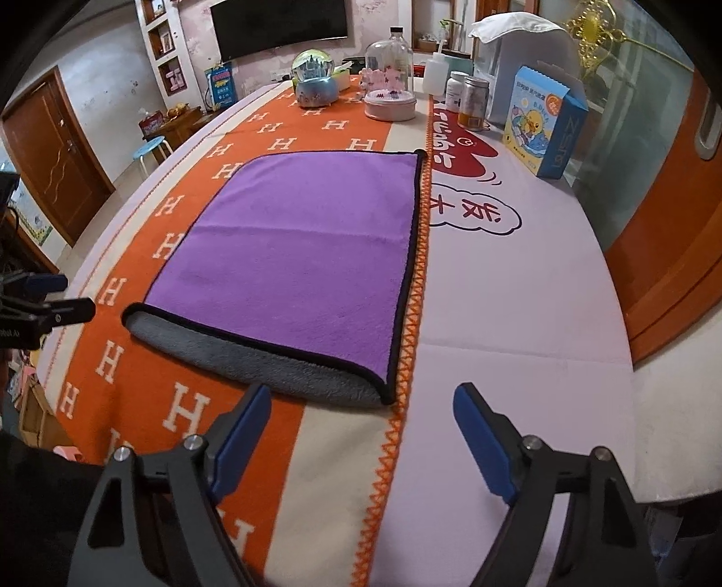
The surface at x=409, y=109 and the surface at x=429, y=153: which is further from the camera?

The surface at x=409, y=109.

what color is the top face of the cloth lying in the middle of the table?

The top face of the cloth is purple.

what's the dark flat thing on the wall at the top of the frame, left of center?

It's a flat-screen TV mounted on the wall.

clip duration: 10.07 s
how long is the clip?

The clip is 10.07 s long.

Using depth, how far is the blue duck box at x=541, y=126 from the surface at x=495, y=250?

About 26.0 cm.

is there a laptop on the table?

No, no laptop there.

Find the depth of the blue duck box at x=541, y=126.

About 29.1 cm.

